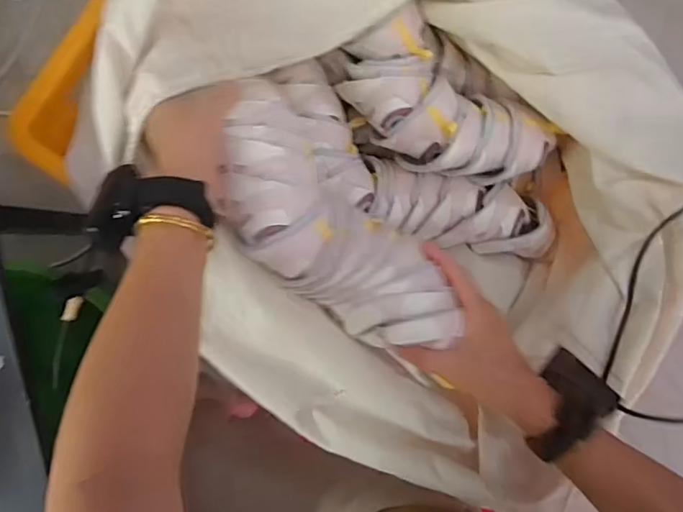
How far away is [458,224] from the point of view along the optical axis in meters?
0.646

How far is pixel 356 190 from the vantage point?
0.619 metres

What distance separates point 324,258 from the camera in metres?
0.487

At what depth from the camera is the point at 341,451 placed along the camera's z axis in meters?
0.533

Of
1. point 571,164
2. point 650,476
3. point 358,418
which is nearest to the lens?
point 650,476

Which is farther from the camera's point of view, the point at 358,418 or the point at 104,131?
the point at 358,418

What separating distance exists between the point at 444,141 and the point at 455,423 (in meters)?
0.294

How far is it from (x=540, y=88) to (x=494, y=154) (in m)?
0.082

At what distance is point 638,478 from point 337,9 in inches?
19.95

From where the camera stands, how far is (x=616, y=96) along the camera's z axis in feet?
1.862

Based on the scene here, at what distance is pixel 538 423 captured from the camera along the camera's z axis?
18.36 inches

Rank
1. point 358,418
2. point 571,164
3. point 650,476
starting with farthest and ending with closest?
point 571,164 > point 358,418 > point 650,476

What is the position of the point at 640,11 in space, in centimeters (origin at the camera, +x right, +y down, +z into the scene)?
(77.4, -63.3, 143.7)

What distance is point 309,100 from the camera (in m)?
0.636

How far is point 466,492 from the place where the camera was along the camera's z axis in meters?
0.514

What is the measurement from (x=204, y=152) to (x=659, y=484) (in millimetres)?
464

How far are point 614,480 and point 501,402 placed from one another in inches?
4.18

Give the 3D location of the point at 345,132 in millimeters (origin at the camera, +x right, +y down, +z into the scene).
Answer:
(4, -144, 649)

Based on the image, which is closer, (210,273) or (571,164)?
(210,273)

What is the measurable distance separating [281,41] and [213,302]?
0.860 ft

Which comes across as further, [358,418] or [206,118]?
[358,418]

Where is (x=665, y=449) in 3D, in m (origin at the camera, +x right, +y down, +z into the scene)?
(0.696, 0.417, 1.194)

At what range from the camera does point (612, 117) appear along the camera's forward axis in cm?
57.5
